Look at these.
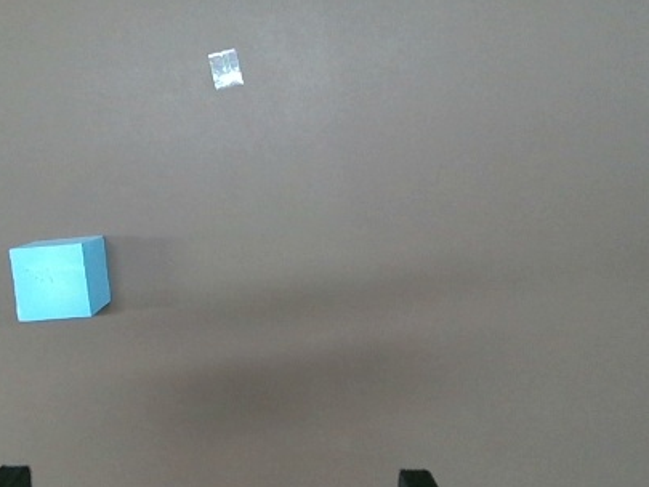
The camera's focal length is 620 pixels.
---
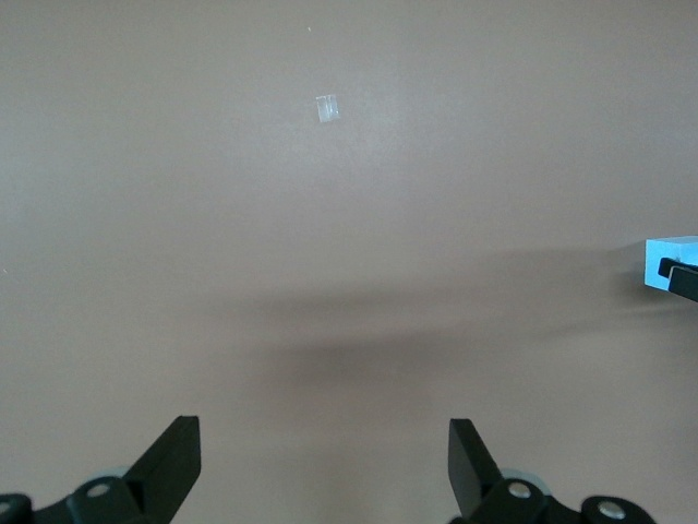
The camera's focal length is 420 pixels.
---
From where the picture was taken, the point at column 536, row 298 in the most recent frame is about 55.3 centimetres away.
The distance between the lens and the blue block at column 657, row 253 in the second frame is 52.3 centimetres.
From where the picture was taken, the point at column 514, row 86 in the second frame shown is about 50.9 centimetres away.
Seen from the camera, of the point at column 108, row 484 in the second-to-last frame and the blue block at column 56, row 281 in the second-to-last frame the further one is the point at column 108, row 484 in the second-to-last frame.
